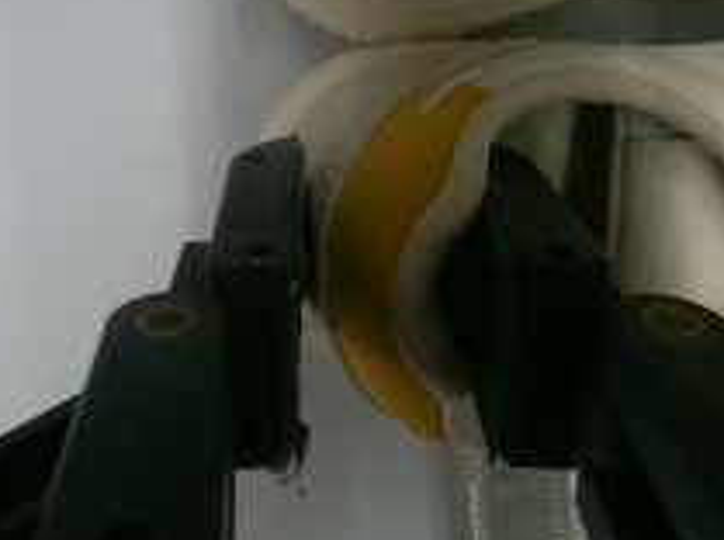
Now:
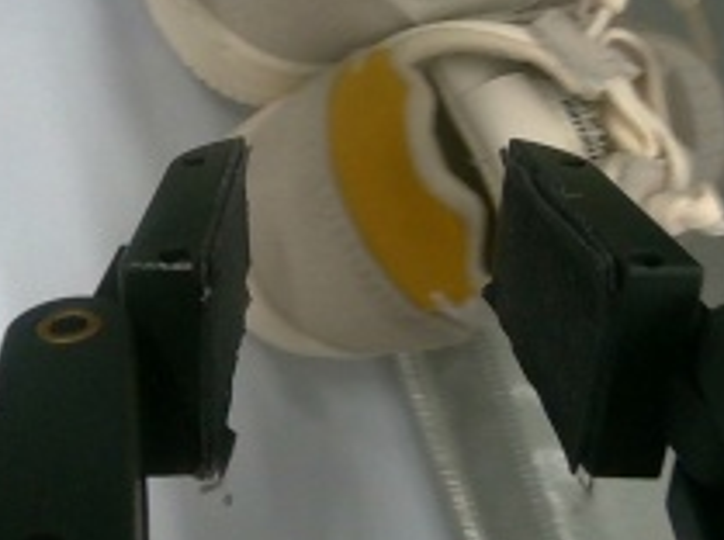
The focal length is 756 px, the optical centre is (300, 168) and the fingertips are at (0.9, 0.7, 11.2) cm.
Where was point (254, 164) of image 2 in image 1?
[312, 160]
